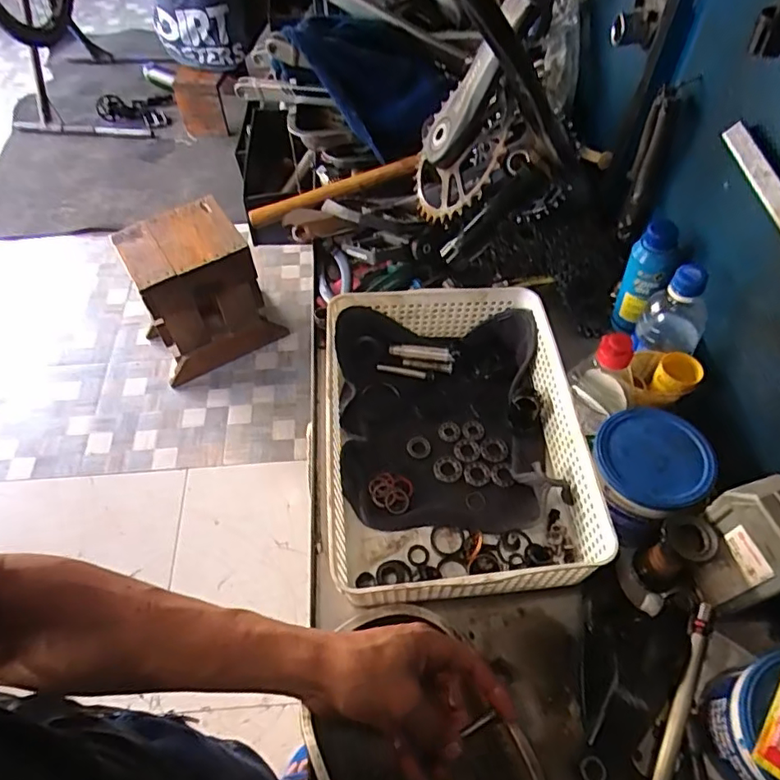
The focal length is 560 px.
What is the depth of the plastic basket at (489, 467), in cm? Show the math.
Opposite edges: (471, 288), (471, 596)
Actual size ≈ 32.3 cm
Apparent size = 596 - 288 = 308 px
Distance = focal length · actual size / apparent size = 560 · 32.3 / 308 = 58.7 cm
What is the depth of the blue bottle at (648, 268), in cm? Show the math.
Opposite edges: (671, 221), (617, 330)
Actual size ≈ 14.2 cm
Apparent size = √((671 - 617)² + (330 - 221)²) = 122 px
Distance = focal length · actual size / apparent size = 560 · 14.2 / 122 = 65.2 cm
